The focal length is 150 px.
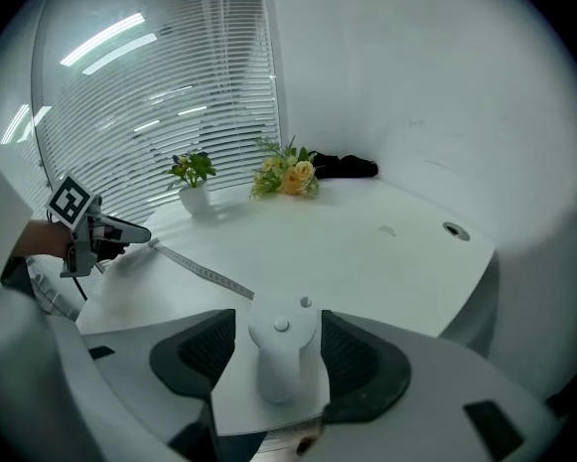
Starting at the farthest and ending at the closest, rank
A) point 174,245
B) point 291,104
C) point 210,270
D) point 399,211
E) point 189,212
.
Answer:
point 291,104, point 189,212, point 399,211, point 174,245, point 210,270

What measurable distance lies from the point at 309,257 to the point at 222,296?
0.116 metres

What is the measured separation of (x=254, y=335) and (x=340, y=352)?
0.167 feet

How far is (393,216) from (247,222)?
0.297m

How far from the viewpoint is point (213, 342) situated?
0.058m

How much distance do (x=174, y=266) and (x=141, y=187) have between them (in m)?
0.497

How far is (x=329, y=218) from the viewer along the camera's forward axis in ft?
0.921

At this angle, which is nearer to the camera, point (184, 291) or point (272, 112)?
point (184, 291)

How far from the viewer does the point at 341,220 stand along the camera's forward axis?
0.272 metres

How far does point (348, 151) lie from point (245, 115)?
1.452ft

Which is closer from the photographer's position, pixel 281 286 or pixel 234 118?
pixel 281 286

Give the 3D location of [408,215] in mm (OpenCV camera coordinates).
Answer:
(259, -36, 279)

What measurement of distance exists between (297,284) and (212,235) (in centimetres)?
18.2

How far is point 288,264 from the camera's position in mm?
186

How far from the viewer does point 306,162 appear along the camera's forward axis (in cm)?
31.8

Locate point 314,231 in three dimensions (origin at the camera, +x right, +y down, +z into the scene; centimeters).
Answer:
(4.3, 0.0, 24.7)

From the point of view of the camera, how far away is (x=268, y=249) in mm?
212

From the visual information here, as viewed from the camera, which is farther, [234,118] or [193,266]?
[234,118]

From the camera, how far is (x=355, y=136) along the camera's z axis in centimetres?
54.4

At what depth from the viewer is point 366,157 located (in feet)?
1.729

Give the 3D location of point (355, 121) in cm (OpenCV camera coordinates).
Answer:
(27.3, -44.2, 51.3)

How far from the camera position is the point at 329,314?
0.278 feet

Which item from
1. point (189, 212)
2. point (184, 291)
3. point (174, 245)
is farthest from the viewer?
point (189, 212)
